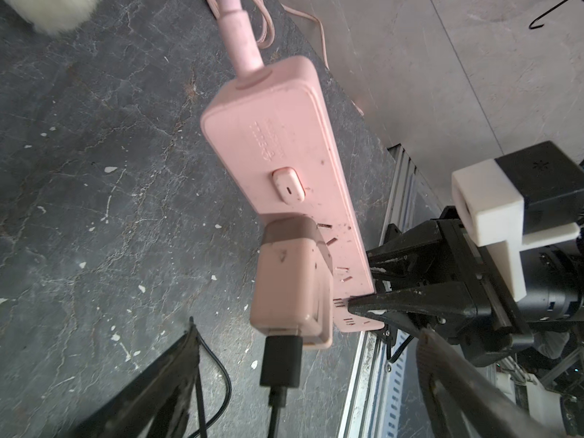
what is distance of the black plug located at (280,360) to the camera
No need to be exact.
3 inches

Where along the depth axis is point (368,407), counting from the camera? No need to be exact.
14 inches

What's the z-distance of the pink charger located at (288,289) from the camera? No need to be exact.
4 inches

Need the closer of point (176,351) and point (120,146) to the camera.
point (176,351)

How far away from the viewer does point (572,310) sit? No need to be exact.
6 inches

